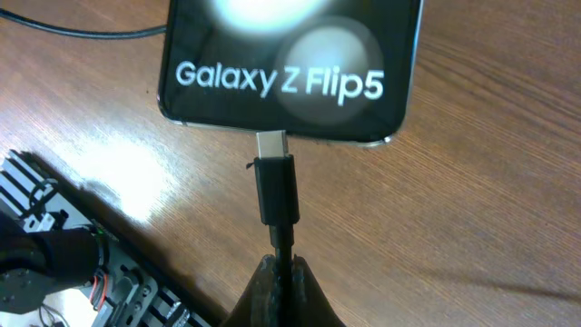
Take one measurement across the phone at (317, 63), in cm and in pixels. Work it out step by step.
Physical size ~ 7.2 cm
Edges: (164, 46), (411, 74)
Apparent size = sqrt((411 - 164)**2 + (74 - 46)**2) = 249 px
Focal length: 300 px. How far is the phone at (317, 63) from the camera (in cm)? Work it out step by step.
Depth = focal length * physical size / apparent size = 300 * 7.2 / 249 = 8.7 cm
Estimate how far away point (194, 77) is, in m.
0.087
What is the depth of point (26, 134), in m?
0.425
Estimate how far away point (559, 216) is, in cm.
24.9
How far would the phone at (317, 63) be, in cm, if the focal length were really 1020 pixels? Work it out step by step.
Depth = focal length * physical size / apparent size = 1020 * 7.2 / 249 = 29.5 cm
